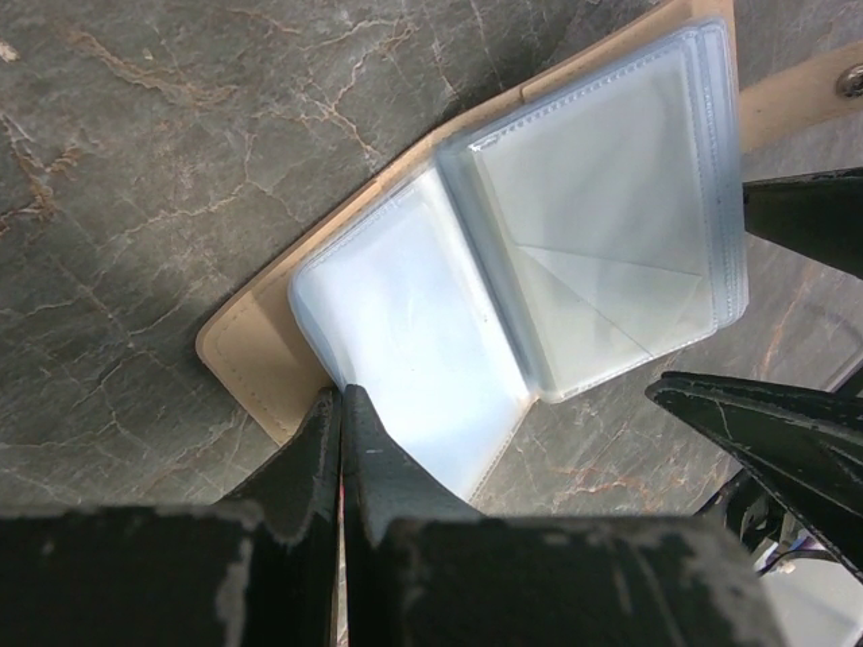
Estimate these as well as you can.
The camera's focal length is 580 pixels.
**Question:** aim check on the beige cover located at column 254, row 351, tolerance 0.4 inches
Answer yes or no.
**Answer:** no

